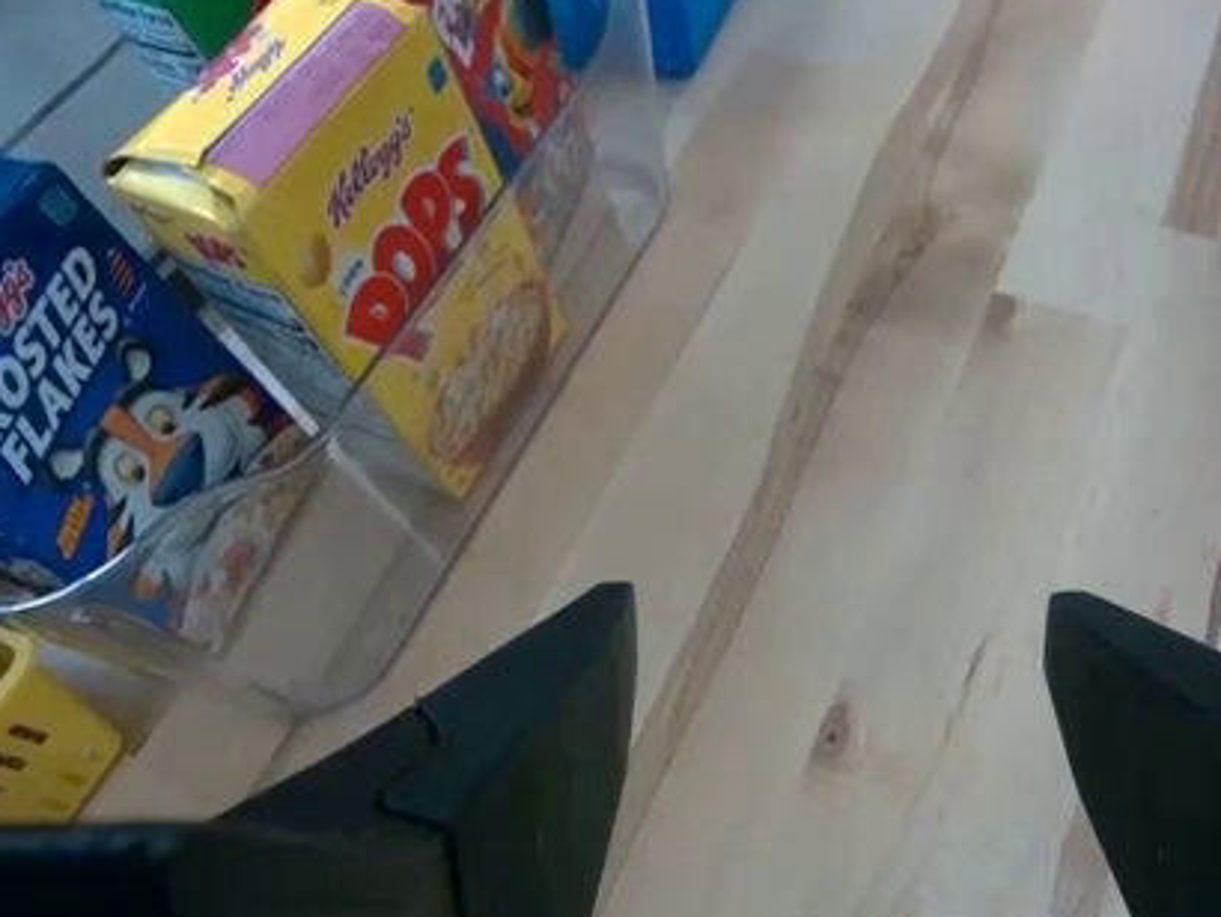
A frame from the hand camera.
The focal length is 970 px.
The horizontal direction the blue box at 28,403 must move in the image to reach the yellow box at 308,180 is right.
The blue box at 28,403 is the target; the vertical direction the yellow box at 308,180 needs to travel in the image is down.
